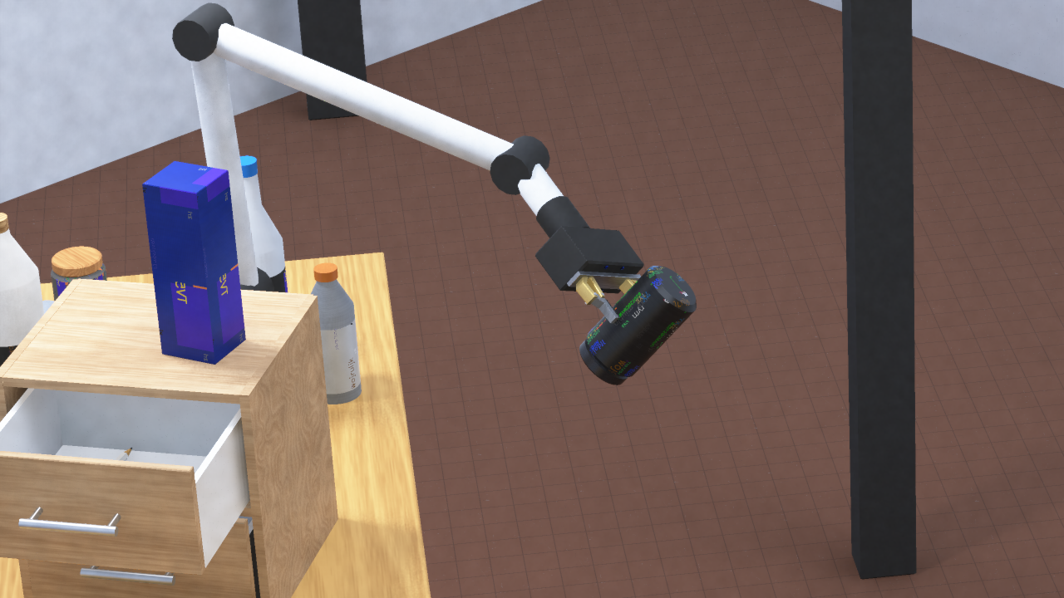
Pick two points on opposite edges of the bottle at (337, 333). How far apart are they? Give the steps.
Actual size ≈ 18.6 cm
Edge pixels: (327, 262), (347, 401)
Apparent size = √((347 − 327)² + (401 − 262)²) = 140 px
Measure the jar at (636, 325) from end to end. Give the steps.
Actual size ≈ 15.2 cm
Edge pixels: (593, 372), (682, 278)
Apparent size = √((682 − 593)² + (372 − 278)²) = 129 px
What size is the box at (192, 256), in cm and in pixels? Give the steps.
Actual size ≈ 22.8 cm
Edge pixels: (183, 163), (204, 362)
Apparent size = √((204 − 183)² + (362 − 163)²) = 200 px
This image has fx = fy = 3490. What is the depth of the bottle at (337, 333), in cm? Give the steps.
Distance from the camera = focal length × actual size / apparent size = 3490 × 18.6 / 140 = 463.7 cm
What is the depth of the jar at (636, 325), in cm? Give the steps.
Distance from the camera = focal length × actual size / apparent size = 3490 × 15.2 / 129 = 411.2 cm
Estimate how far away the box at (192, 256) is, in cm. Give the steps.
Distance from the camera = focal length × actual size / apparent size = 3490 × 22.8 / 200 = 397.9 cm
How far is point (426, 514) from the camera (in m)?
5.944
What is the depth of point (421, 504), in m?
5.976
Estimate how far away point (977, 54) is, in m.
7.582
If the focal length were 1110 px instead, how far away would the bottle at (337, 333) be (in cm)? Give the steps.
Distance from the camera = focal length × actual size / apparent size = 1110 × 18.6 / 140 = 147.5 cm
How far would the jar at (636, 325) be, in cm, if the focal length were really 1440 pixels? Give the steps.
Distance from the camera = focal length × actual size / apparent size = 1440 × 15.2 / 129 = 169.7 cm
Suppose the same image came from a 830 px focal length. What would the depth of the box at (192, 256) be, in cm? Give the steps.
Distance from the camera = focal length × actual size / apparent size = 830 × 22.8 / 200 = 94.6 cm
